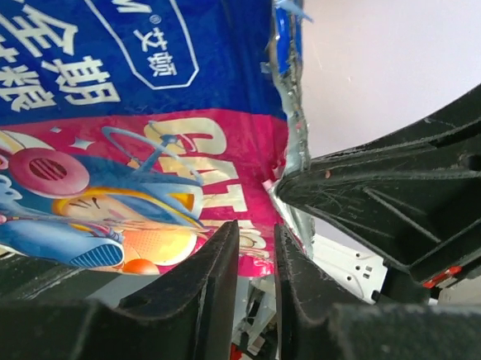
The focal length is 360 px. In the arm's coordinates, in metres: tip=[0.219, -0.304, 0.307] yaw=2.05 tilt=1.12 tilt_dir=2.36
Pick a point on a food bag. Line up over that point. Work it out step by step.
Food bag: at (105, 134)
Spot straight below the gripper: (132, 184)
Error right in the picture ≈ -0.012 m
Error up in the picture ≈ 0.034 m
Picture right, in the arm's axes = (cos(yaw), sin(yaw)) = (cos(2.05), sin(2.05)) = (-0.461, 0.887)
Picture up, in the arm's axes = (-sin(yaw), cos(yaw)) = (-0.887, -0.461)
Move = error right * picture right + error up * picture up = -0.012 * (-0.461, 0.887) + 0.034 * (-0.887, -0.461) = (-0.025, -0.026) m
Goal = tip + move = (0.219, -0.304) + (-0.025, -0.026) = (0.194, -0.330) m
Length of the move = sqrt((-0.025)^2 + (-0.026)^2) = 0.036 m
Lined up already (within 0.02 m)? 0.036 >= 0.02, so no
